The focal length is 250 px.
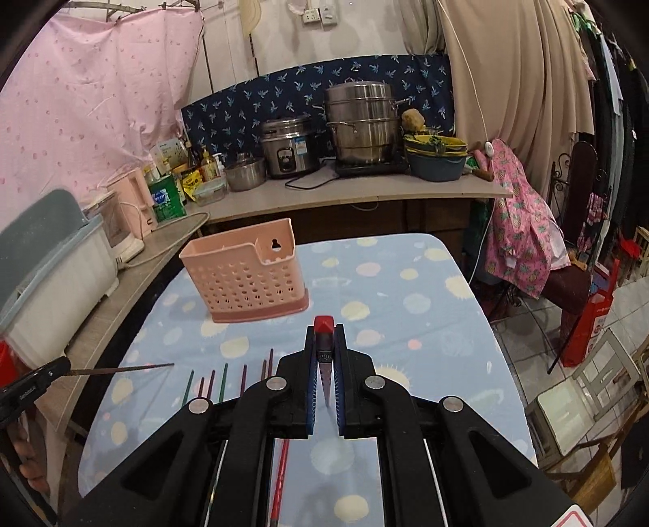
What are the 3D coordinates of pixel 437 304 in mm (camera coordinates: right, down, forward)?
(181, 52, 381)

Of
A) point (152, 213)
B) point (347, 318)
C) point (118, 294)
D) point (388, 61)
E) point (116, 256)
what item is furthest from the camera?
point (388, 61)

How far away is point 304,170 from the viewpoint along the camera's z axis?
3.290 ft

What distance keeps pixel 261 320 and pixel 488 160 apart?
1.122m

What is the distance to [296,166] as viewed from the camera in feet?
3.209

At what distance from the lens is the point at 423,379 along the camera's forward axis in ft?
0.932

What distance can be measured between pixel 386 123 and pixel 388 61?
0.477m

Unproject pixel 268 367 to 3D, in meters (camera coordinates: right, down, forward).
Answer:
(-0.082, 0.137, 0.337)

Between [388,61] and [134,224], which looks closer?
[134,224]

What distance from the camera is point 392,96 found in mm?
737

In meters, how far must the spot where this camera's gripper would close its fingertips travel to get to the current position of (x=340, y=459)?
0.194

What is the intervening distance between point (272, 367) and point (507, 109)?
138.5 centimetres

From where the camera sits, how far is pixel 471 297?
1.242 ft

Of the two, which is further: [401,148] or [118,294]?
[401,148]

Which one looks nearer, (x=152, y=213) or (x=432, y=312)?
(x=432, y=312)

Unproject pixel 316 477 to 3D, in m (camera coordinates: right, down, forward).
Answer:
(-0.011, 0.223, 0.206)

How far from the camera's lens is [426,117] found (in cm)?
95.3

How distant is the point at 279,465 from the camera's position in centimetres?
22.1

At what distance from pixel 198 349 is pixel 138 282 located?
0.273 m

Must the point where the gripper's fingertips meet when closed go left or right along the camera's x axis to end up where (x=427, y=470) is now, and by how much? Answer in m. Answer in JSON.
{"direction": "right", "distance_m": 0.020}

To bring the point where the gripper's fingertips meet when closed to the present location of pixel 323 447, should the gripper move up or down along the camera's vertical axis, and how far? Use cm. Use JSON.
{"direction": "down", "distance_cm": 16.2}

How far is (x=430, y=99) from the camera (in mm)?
904

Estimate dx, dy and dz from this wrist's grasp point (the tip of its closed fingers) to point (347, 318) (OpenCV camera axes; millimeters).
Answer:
(33, 36, 265)

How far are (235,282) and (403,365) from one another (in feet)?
0.909

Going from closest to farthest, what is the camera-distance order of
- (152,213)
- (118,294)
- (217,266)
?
(217,266) → (118,294) → (152,213)

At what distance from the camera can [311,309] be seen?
42.5 centimetres

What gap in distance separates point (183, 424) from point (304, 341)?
32.8 centimetres
